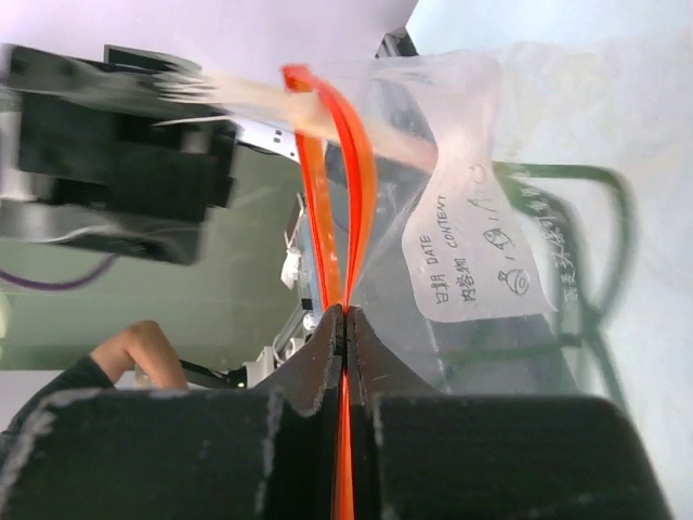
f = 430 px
- Given 0.4 meters, is pixel (658, 237) nearer the camera than that?
- yes
- What's the straight distance from pixel (670, 334) over to pixel (591, 286)?
- They're about 0.061 meters apart.
- Determine whether pixel (563, 424) is positioned farther from the camera than pixel (609, 262).
- no
